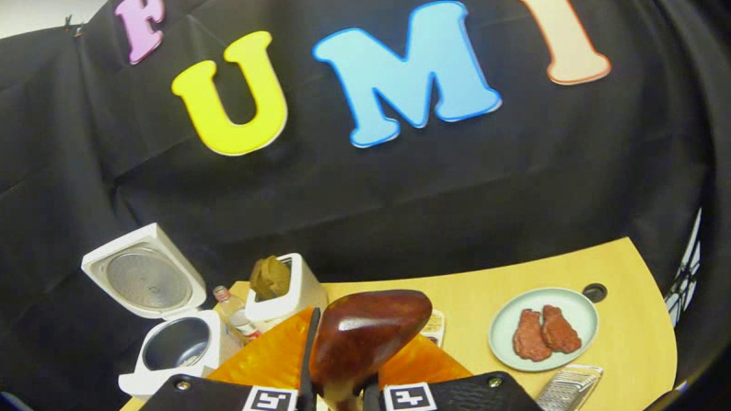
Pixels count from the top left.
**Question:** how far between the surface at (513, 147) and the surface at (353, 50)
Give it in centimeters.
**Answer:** About 41.4 centimeters.

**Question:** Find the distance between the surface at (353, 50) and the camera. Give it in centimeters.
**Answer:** It's about 53.4 centimeters away.

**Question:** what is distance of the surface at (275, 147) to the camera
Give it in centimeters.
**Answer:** The surface at (275, 147) sits about 67.5 centimeters away.

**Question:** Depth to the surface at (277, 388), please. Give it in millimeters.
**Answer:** Roughly 71 millimeters.

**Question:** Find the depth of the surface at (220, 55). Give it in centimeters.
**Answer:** Somewhere near 56.7 centimeters.

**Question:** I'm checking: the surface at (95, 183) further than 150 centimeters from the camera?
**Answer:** No.

